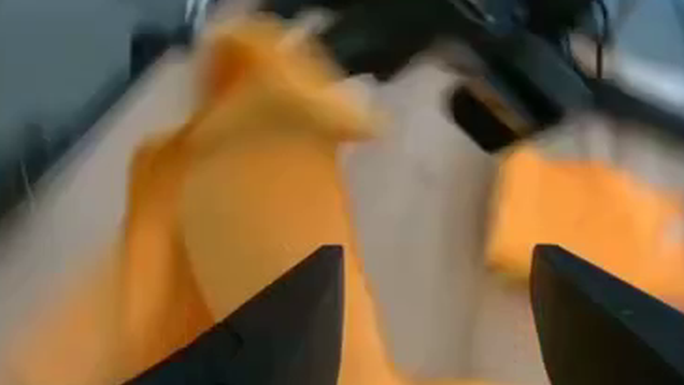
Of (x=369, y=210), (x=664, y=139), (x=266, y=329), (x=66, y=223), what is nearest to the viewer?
(x=266, y=329)

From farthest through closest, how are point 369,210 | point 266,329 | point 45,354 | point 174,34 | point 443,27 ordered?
1. point 174,34
2. point 369,210
3. point 45,354
4. point 443,27
5. point 266,329

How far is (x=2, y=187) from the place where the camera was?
399mm

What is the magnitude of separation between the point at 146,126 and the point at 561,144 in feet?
1.42

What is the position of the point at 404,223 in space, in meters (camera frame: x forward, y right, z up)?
(0.522, 0.055, -0.026)

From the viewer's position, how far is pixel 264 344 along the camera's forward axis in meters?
0.07

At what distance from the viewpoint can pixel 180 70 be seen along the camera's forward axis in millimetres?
583

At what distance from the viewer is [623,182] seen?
56.5cm

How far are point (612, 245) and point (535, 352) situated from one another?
0.414 feet

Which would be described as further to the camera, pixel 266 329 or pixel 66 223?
pixel 66 223

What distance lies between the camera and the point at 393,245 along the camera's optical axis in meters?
0.50

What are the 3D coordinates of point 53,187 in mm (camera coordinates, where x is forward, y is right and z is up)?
(455, -207, 4)

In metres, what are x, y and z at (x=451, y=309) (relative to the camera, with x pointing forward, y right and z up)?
(0.471, 0.086, -0.090)

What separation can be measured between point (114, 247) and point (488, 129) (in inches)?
11.45

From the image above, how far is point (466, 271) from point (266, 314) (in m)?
0.44

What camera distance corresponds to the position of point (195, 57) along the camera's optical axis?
23.69 inches

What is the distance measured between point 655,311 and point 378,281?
1.310ft

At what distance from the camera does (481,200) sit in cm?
56.7

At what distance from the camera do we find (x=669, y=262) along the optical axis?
0.51 metres

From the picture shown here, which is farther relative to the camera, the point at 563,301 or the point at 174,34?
the point at 174,34

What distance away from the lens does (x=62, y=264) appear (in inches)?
16.38

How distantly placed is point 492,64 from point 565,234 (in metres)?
0.34

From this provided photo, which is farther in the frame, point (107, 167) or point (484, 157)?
point (484, 157)
